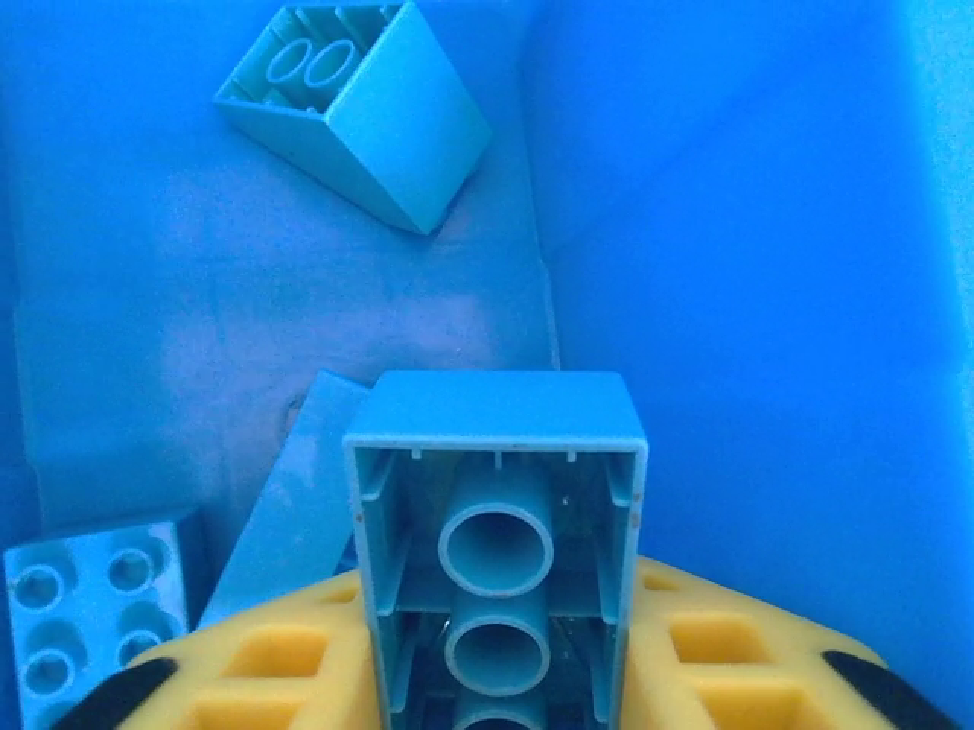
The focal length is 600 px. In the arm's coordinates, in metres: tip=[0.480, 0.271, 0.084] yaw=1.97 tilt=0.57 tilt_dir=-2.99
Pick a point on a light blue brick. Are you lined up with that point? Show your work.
Light blue brick: pixel (495, 504)
Where the gripper would land: (495, 590)
Offset right in the image: about -0.004 m
Offset up in the image: about 0.017 m
Image right, in the arm's axes = (cos(yaw), sin(yaw)) = (cos(1.97), sin(1.97)) = (-0.389, 0.921)
Image up, in the arm's axes = (-sin(yaw), cos(yaw)) = (-0.921, -0.389)
Move = offset right * image right + offset up * image up = -0.004 * (-0.389, 0.921) + 0.017 * (-0.921, -0.389) = (-0.014, -0.010) m
Target = tip + move = (0.480, 0.271) + (-0.014, -0.010) = (0.466, 0.261) m
Distance to move = sqrt((-0.014)^2 + (-0.010)^2) = 0.017 m
Lined up (within 0.02 m)? 0.017 < 0.02, so yes
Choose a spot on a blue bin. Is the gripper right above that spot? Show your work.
Blue bin: pixel (731, 228)
Where the gripper would land: (495, 590)
Offset right in the image: about 0.032 m
Offset up in the image: about 0.054 m
Image right, in the arm's axes = (cos(yaw), sin(yaw)) = (cos(1.97), sin(1.97)) = (-0.389, 0.921)
Image up, in the arm's axes = (-sin(yaw), cos(yaw)) = (-0.921, -0.389)
Move = offset right * image right + offset up * image up = 0.032 * (-0.389, 0.921) + 0.054 * (-0.921, -0.389) = (-0.062, 0.008) m
Target = tip + move = (0.480, 0.271) + (-0.062, 0.008) = (0.418, 0.279) m
Distance to move = sqrt((-0.062)^2 + 0.008^2) = 0.063 m
Lined up (within 0.02 m)? 0.063 >= 0.02, so no
